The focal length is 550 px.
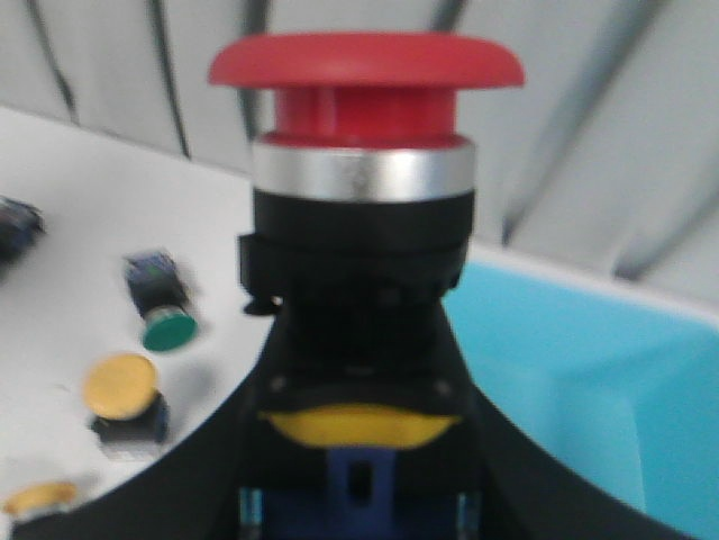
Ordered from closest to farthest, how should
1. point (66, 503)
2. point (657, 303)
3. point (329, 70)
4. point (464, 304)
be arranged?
point (329, 70) < point (66, 503) < point (464, 304) < point (657, 303)

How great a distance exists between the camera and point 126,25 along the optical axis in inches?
17.51

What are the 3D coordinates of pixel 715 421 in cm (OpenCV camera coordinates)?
(22.0, 10.1, 34.2)

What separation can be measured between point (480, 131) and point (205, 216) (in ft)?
0.835

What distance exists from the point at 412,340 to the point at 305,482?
0.025 metres

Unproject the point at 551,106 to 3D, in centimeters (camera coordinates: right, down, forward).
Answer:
(14.3, -11.1, 40.9)

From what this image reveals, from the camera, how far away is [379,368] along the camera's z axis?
0.078 m

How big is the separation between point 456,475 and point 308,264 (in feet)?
0.109

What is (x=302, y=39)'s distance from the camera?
0.214ft

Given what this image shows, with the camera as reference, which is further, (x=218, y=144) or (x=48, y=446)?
(x=218, y=144)

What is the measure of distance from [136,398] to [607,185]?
1.191 ft

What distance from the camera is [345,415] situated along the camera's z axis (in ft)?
0.245

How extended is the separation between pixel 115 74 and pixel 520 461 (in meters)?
0.513

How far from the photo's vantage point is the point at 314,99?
0.232 ft

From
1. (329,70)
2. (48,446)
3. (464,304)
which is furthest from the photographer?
(464,304)

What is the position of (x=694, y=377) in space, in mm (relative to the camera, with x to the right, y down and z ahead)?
(226, 80, 372)

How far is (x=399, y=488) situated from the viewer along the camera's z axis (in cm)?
6.9

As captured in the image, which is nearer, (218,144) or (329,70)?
(329,70)

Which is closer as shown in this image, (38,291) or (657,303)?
(38,291)

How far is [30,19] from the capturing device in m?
0.474

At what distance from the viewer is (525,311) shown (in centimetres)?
40.0

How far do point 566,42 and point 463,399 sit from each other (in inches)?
13.88

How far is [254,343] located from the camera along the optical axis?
42.7 cm
